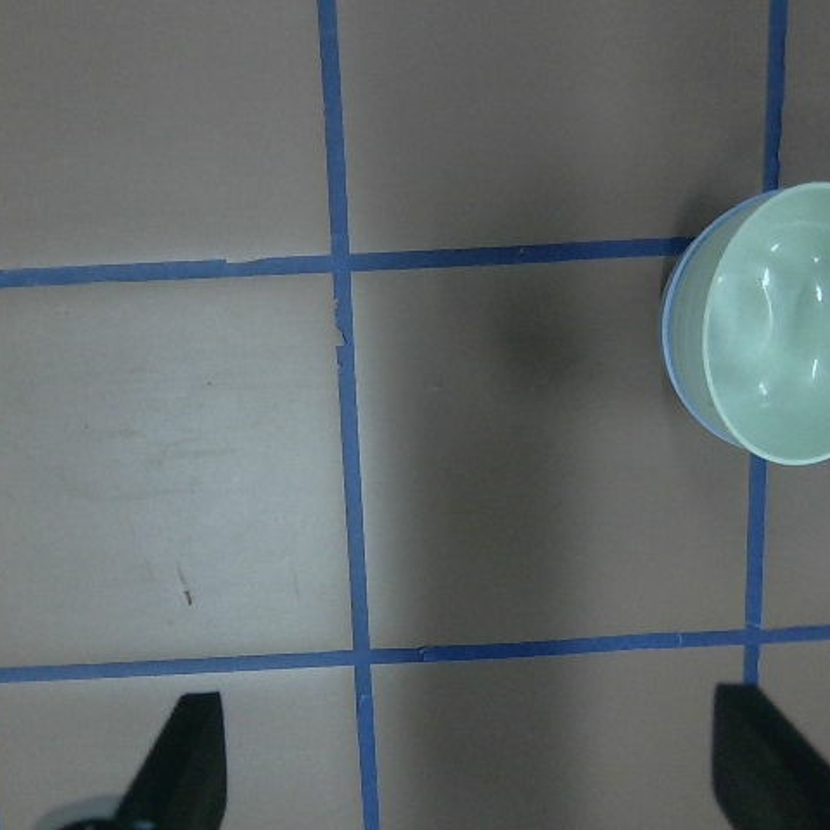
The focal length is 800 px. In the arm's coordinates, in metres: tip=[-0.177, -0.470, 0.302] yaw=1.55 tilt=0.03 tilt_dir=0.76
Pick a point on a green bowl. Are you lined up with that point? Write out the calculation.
Green bowl: at (806, 319)
Where the gripper would land: (414, 445)
Offset right in the image ≈ 0.217 m
Offset up in the image ≈ 0.069 m
Image right, in the arm's axes = (cos(yaw), sin(yaw)) = (cos(1.55), sin(1.55)) = (0.021, 1.000)
Image up, in the arm's axes = (-sin(yaw), cos(yaw)) = (-1.000, 0.021)
Move = offset right × image right + offset up × image up = 0.217 × (0.021, 1.000) + 0.069 × (-1.000, 0.021) = (-0.064, 0.218) m
Target = tip + move = (-0.177, -0.470) + (-0.064, 0.218) = (-0.241, -0.252) m
Length of the move = √((-0.064)² + 0.218²) = 0.227 m
Lined up (within 0.02 m)? 0.227 ≥ 0.02, so no
